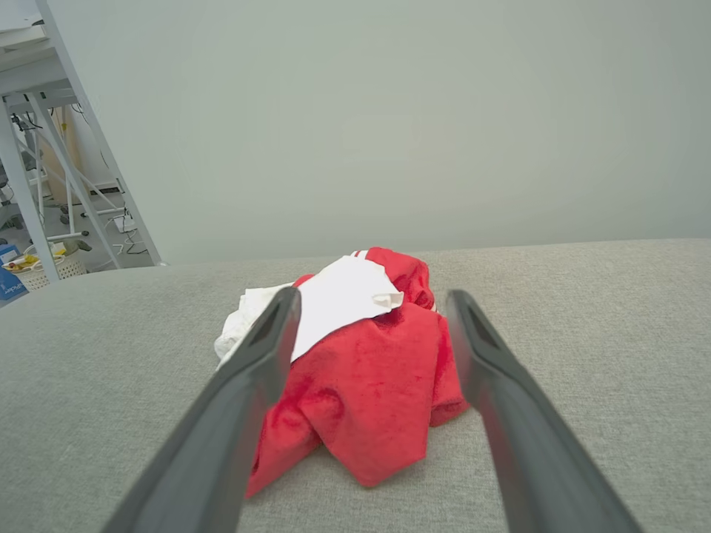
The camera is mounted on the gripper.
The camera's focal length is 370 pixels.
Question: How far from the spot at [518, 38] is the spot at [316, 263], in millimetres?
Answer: 430 mm

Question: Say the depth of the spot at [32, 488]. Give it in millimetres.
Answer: 246 mm

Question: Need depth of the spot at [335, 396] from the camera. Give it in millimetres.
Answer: 218 mm

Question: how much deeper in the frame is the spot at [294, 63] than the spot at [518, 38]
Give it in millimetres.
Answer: 90 mm

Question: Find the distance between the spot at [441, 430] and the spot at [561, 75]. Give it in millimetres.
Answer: 536 mm

